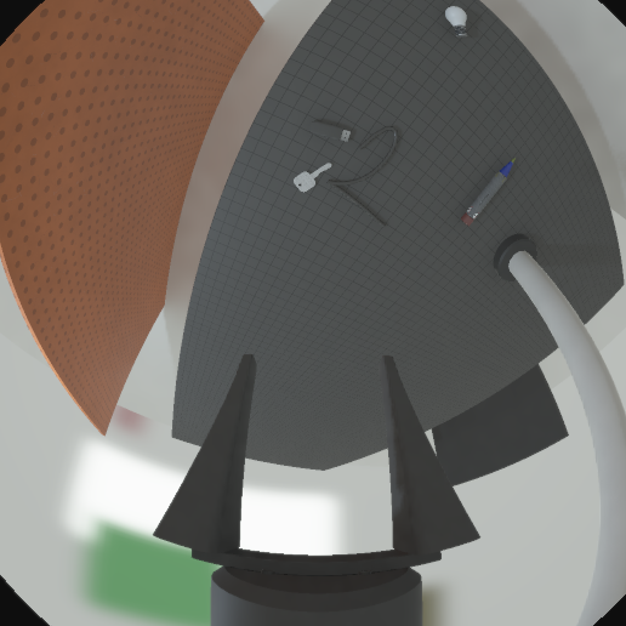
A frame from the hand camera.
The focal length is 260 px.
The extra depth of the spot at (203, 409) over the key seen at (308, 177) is 0.506m.
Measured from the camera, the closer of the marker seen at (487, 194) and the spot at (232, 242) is the marker seen at (487, 194).
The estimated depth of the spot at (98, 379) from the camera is 0.786m.
